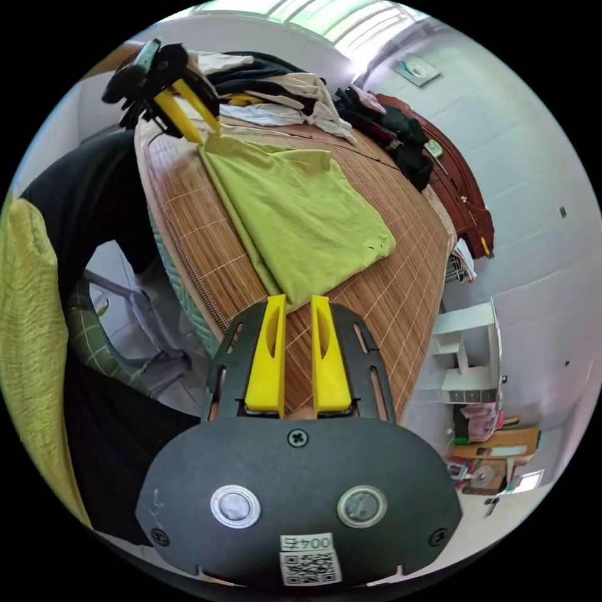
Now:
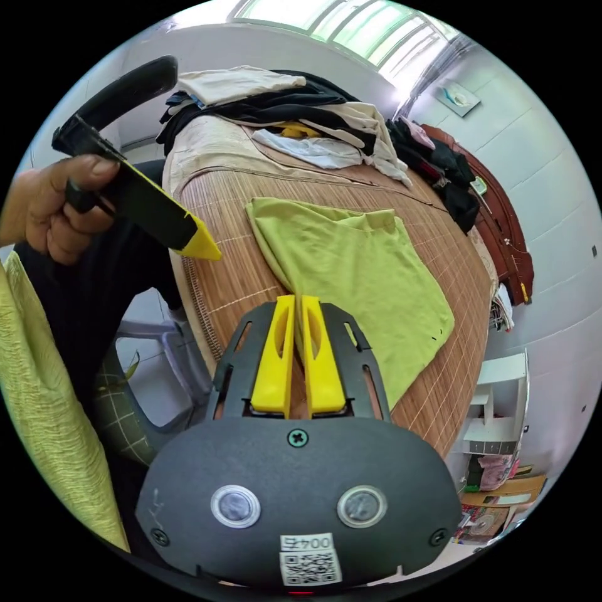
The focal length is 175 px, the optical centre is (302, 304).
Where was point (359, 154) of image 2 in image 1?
[300, 115]
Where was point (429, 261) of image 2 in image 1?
[368, 196]
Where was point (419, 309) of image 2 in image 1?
[353, 224]
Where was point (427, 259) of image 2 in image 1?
[367, 195]
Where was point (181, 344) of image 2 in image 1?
[149, 309]
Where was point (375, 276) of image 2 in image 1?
[305, 192]
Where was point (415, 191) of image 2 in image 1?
[360, 147]
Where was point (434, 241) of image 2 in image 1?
[377, 185]
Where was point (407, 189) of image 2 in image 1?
[351, 145]
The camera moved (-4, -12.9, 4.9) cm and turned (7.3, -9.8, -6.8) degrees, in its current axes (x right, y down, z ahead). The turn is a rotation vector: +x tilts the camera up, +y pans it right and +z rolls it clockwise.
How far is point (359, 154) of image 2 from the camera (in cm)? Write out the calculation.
Same point in image 1: (300, 115)
Lens distortion: too large to triangulate
Estimated depth: about 41.4 cm
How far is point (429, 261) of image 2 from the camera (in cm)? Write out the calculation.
Same point in image 1: (368, 196)
Lens distortion: too large to triangulate
Estimated depth: about 43.0 cm
